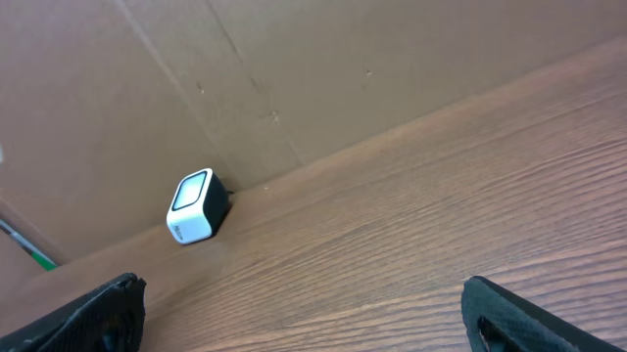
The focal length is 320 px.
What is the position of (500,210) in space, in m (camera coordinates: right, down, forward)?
(0.193, 0.037, 0.322)

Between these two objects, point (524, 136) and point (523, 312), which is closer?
point (523, 312)

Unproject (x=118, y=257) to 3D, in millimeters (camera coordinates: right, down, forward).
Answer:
(-442, 191, 724)

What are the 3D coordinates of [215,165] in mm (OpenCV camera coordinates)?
(-207, -19, 688)

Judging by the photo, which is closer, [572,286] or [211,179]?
[572,286]

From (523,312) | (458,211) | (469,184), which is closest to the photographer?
(523,312)

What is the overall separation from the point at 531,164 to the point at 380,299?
0.753 feet

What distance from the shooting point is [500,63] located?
525 mm

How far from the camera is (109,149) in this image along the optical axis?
695 millimetres

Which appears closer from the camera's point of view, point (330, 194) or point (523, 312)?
point (523, 312)

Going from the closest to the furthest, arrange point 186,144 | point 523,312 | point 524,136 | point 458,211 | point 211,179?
point 523,312, point 458,211, point 524,136, point 211,179, point 186,144

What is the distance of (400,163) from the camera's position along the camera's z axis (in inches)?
19.16

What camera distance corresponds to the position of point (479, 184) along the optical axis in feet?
1.205

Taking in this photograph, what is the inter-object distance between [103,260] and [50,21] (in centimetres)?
51.8

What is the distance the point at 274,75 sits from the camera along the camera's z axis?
22.59 inches

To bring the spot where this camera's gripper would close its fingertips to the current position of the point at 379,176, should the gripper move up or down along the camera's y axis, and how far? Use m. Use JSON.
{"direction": "up", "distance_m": 0.032}

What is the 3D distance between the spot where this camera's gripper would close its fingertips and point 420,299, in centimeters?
22.5

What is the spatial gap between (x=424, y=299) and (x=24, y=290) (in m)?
1.065

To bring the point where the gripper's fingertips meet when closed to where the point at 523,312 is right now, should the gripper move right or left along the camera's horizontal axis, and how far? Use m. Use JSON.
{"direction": "right", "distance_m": 0.047}

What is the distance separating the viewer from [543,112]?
1.383 feet

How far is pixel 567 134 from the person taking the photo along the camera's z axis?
1.201ft

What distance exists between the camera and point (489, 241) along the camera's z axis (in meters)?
0.298

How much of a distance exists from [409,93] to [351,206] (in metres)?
0.252

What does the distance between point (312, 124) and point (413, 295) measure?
1.309 ft

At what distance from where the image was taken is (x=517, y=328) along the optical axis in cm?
7.0

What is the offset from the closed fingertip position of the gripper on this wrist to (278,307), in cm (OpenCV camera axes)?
(-3.6, 11.4, 26.1)

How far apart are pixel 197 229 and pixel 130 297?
1.687 feet
